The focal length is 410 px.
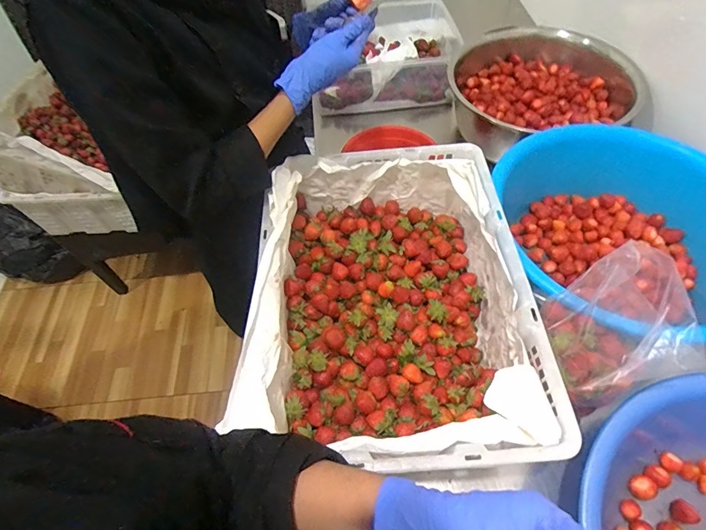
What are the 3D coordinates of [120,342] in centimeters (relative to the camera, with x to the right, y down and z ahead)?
(-82.6, 27.7, 145.4)

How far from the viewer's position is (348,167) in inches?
26.89

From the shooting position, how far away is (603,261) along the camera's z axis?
0.476 m

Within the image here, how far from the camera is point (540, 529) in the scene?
0.806 feet

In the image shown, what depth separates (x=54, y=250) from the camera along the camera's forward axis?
1460 mm

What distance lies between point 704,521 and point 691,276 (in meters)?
0.350

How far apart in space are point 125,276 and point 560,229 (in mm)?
1473

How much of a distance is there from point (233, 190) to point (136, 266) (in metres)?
0.503

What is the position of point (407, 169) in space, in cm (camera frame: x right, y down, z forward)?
(9.0, -15.8, 67.6)

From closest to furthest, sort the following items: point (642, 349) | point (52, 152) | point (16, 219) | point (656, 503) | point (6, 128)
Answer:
point (642, 349), point (656, 503), point (52, 152), point (6, 128), point (16, 219)

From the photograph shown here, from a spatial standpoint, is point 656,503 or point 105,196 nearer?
point 656,503

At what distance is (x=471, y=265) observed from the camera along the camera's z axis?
663mm

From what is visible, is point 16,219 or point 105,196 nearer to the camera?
point 105,196

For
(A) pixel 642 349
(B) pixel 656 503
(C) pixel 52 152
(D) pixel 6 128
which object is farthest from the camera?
(D) pixel 6 128

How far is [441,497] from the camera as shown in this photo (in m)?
0.276

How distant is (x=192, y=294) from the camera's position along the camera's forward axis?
4.949ft

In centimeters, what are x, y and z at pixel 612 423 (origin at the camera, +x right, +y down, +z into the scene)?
(30.4, 18.6, 47.8)

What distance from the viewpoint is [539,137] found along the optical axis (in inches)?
27.82

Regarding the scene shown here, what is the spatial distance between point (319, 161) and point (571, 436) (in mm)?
504

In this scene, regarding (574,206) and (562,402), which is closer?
(562,402)

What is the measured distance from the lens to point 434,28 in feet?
3.808

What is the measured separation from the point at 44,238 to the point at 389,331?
4.550ft

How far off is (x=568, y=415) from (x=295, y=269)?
42.3 centimetres
